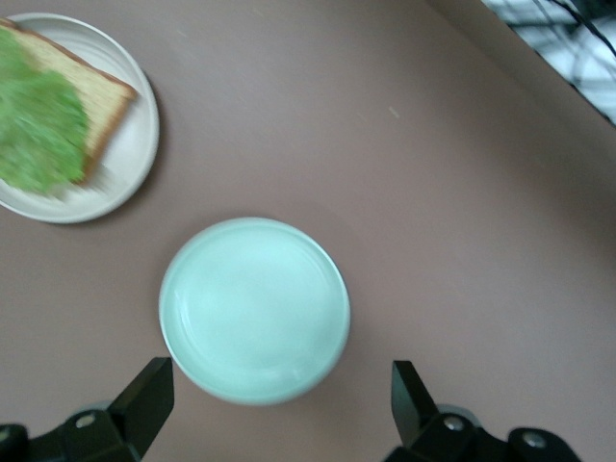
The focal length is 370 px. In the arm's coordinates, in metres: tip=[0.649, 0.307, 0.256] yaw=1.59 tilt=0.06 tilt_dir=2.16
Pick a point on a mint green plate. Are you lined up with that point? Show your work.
Mint green plate: pixel (255, 313)
Spot straight below the gripper: (287, 268)
Gap right in the picture ≈ -0.037 m
Gap up in the picture ≈ -0.050 m
Picture right, in the arm's axes = (cos(yaw), sin(yaw)) = (cos(1.59), sin(1.59)) = (-0.019, 1.000)
Picture up, in the arm's axes = (-sin(yaw), cos(yaw)) = (-1.000, -0.019)
Move = gap right × picture right + gap up × picture up = -0.037 × (-0.019, 1.000) + (-0.050) × (-1.000, -0.019) = (0.051, -0.036) m
Goal = tip + move = (0.649, 0.307) + (0.051, -0.036) = (0.700, 0.271) m
Length of the move = √(0.051² + (-0.036)²) = 0.062 m
Lined up (within 0.02 m)? 0.062 ≥ 0.02, so no
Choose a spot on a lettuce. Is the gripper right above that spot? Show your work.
Lettuce: pixel (43, 119)
Spot straight below the gripper: (287, 268)
Gap right in the picture ≈ -0.225 m
Gap up in the picture ≈ 0.152 m
Picture right, in the arm's axes = (cos(yaw), sin(yaw)) = (cos(1.59), sin(1.59)) = (-0.019, 1.000)
Picture up, in the arm's axes = (-sin(yaw), cos(yaw)) = (-1.000, -0.019)
Move = gap right × picture right + gap up × picture up = -0.225 × (-0.019, 1.000) + 0.152 × (-1.000, -0.019) = (-0.148, -0.228) m
Goal = tip + move = (0.649, 0.307) + (-0.148, -0.228) = (0.501, 0.079) m
Length of the move = √((-0.148)² + (-0.228)²) = 0.272 m
Lined up (within 0.02 m)? 0.272 ≥ 0.02, so no
